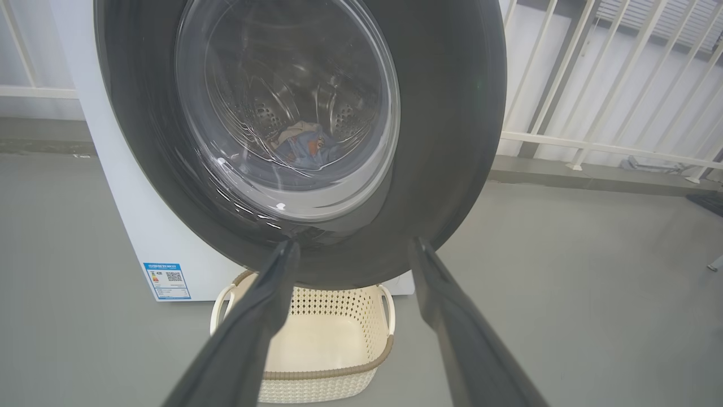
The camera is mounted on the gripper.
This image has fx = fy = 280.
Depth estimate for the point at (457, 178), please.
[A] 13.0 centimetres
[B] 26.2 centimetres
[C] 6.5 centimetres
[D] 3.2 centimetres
B
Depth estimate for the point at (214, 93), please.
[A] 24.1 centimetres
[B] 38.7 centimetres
B
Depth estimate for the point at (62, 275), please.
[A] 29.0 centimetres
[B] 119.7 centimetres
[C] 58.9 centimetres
C
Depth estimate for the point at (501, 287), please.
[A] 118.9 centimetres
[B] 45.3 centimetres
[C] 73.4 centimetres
C
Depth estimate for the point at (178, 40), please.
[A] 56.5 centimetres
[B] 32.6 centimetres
B
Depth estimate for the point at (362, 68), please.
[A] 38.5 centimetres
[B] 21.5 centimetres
A
